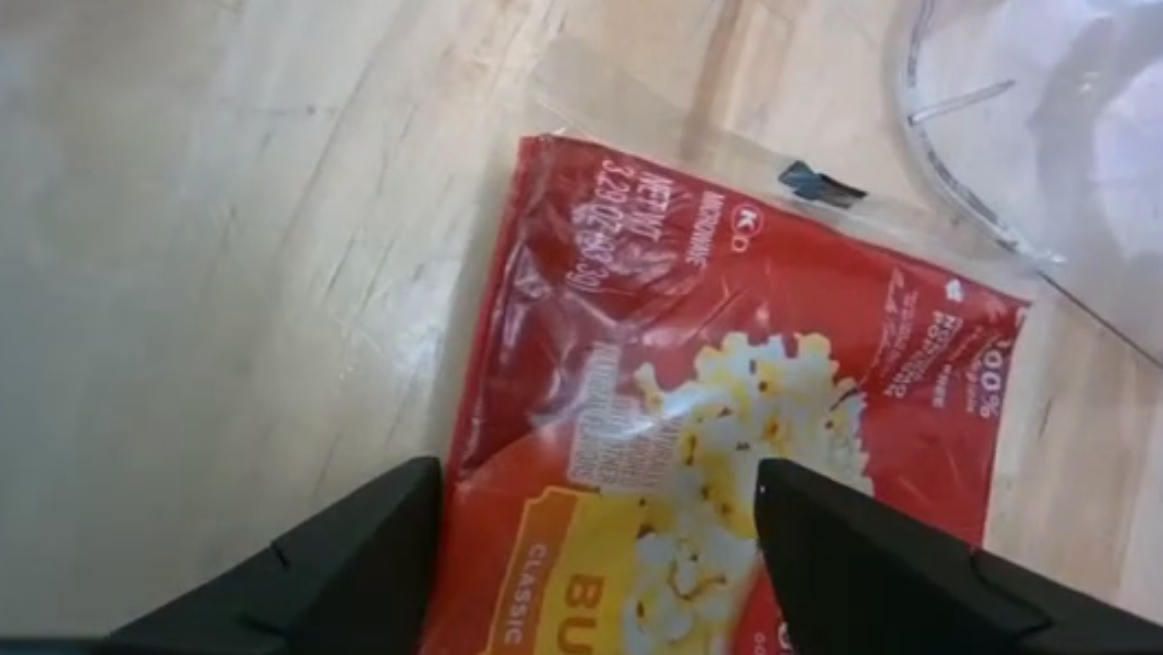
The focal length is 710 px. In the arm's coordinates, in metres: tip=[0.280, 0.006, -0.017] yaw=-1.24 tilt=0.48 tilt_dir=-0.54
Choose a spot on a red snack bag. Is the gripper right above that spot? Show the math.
Red snack bag: pixel (711, 339)
Spot straight below the gripper: (604, 484)
Gap right in the image ≈ 0.011 m
Gap up in the image ≈ 0.022 m
Image right, in the arm's axes = (cos(yaw), sin(yaw)) = (cos(-1.24), sin(-1.24)) = (0.325, -0.946)
Image up, in the arm's axes = (-sin(yaw), cos(yaw)) = (0.946, 0.325)
Move = gap right * image right + gap up * image up = 0.011 * (0.325, -0.946) + 0.022 * (0.946, 0.325) = (0.024, -0.003) m
Goal = tip + move = (0.280, 0.006) + (0.024, -0.003) = (0.304, 0.003) m
Distance to move = sqrt(0.024^2 + (-0.003)^2) = 0.024 m
Lined up (within 0.02 m)? 0.024 >= 0.02, so no
